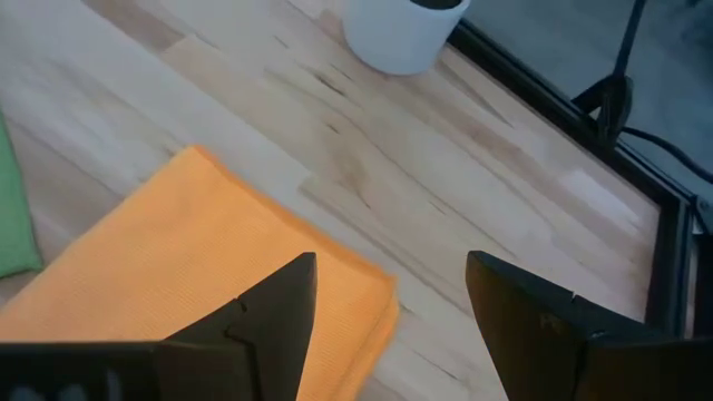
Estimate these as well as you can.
**Question:** The orange towel at 196,237 sits toward which compass direction, east or west, if this photo was taken with the camera level and looking north?
A) east B) west
**Answer:** B

**Question:** Poking the green towel at 20,260 so it moves away from the image's vertical centre line: right or left side?
A) left B) right
**Answer:** B

